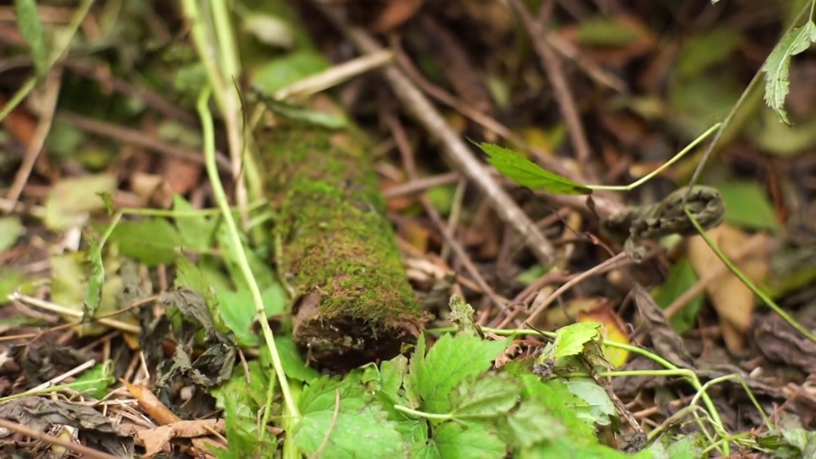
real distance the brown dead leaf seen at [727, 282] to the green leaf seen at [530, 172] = 13.2 cm
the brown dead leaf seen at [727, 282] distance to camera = 42.6 cm
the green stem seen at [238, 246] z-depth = 39.6 cm
